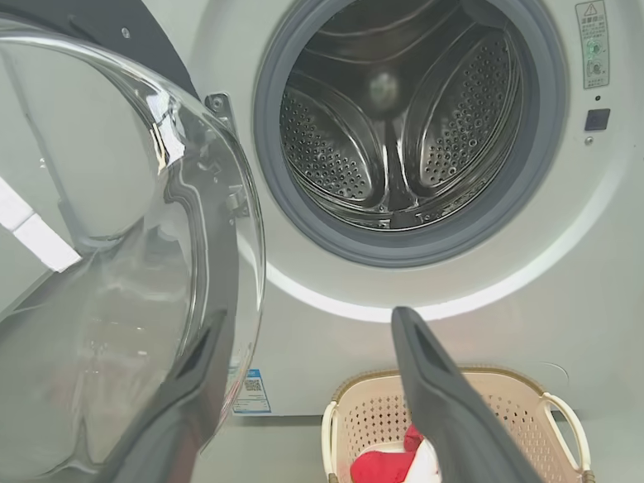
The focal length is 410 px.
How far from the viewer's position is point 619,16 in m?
0.352

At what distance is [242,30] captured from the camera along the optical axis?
38.0cm

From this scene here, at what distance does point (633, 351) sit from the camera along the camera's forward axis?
0.716 metres

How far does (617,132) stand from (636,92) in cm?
4.0

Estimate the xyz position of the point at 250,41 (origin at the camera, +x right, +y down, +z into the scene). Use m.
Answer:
(-0.067, -0.189, 0.385)

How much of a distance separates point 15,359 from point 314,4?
1.156 feet

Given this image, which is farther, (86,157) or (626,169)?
(626,169)

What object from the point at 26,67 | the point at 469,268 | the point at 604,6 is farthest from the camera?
the point at 469,268

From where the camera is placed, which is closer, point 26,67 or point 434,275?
point 26,67

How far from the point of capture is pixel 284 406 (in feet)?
2.046

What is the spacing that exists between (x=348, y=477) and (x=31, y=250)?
463 mm

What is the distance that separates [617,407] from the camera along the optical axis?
24.33 inches

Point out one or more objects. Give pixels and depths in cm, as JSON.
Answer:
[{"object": "door", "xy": [0, 248], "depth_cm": 16.7}]

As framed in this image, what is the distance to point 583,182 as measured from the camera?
0.432 metres

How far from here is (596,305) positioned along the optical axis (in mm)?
490

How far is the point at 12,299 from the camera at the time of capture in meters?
0.173

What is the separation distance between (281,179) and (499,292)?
0.290 m

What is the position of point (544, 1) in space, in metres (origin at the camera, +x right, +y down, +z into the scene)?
(0.192, -0.208, 0.353)
